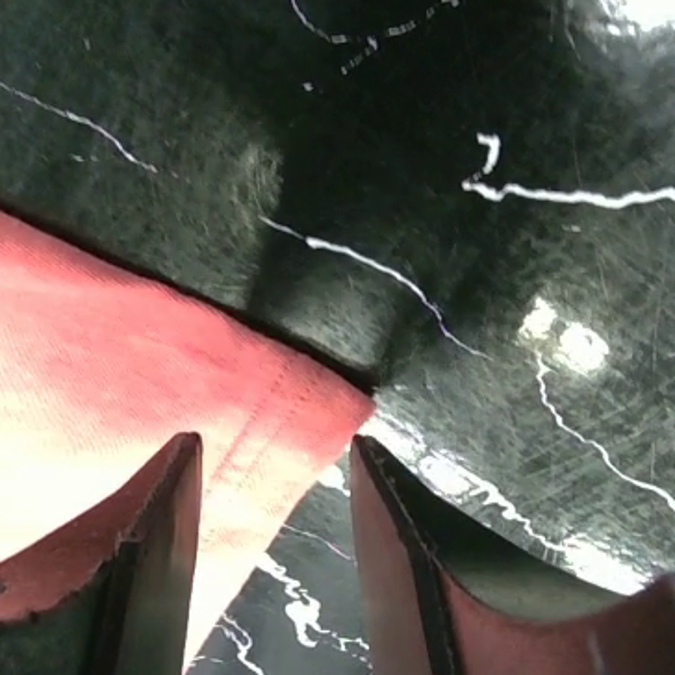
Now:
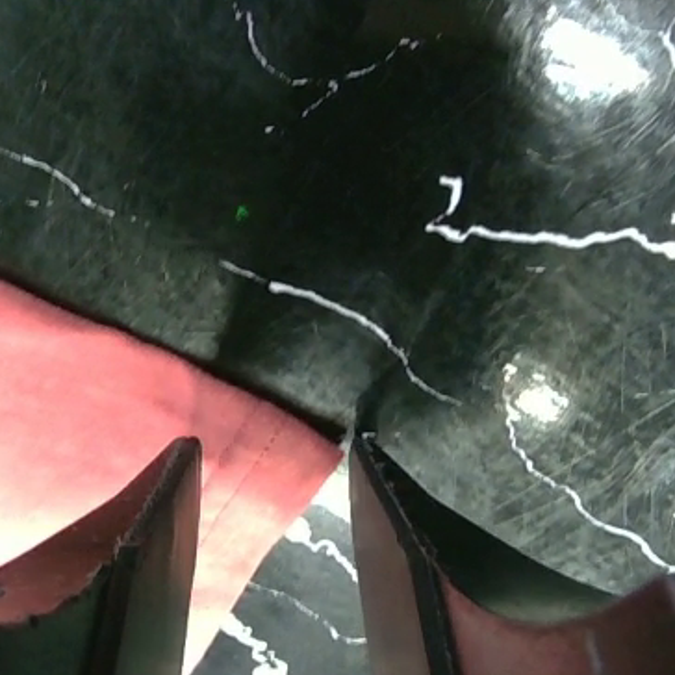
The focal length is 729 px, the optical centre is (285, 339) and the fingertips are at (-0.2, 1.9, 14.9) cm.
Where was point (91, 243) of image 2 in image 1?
[134, 198]
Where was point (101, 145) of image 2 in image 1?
[142, 103]
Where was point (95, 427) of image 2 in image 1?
[137, 375]
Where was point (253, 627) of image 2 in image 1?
[286, 566]
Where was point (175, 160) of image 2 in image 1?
[215, 118]
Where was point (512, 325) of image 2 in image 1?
[546, 283]
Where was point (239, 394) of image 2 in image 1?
[276, 347]
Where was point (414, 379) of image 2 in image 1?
[447, 334]
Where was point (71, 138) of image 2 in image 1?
[114, 95]
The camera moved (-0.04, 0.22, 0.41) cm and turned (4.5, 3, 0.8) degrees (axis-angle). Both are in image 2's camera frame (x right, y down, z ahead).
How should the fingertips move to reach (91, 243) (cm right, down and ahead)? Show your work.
In image 1: (134, 198)
Lens distortion: small, but the parallax is too slight for a reliable depth
Depth by eye ≈ 14.2 cm
Right of the camera = (x − centre x) × depth / focal length = (91 − 285) × 14.2 / 729 = -3.8 cm
Down from the camera = (y − centre y) × depth / focal length = (243 − 339) × 14.2 / 729 = -1.9 cm
From the fingertips = (right, down, depth) − fingertips = (-3.8, -1.9, 14.2) − (-0.2, 1.9, 14.9) = (-3.6, -3.8, -0.7) cm
Between the fingers? no
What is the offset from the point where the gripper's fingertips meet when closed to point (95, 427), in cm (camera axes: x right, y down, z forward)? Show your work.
In image 1: (137, 375)
Lens distortion: small
Corrected for the turn = (137, 375) rotated by (-4.5, -3, -0.8) degrees = (96, 436)
Shift in y = 436 − 427 = 9 px, too small to triangulate
Depth by eye ≈ 16.1 cm
Right of the camera = (x − centre x) × depth / focal length = (95 − 285) × 16.1 / 729 = -4.2 cm
Down from the camera = (y − centre y) × depth / focal length = (427 − 339) × 16.1 / 729 = 1.9 cm
From the fingertips = (right, down, depth) − fingertips = (-4.2, 1.9, 16.1) − (-0.2, 1.9, 14.9) = (-4.0, 0.0, 1.2) cm
Between the fingers? maybe
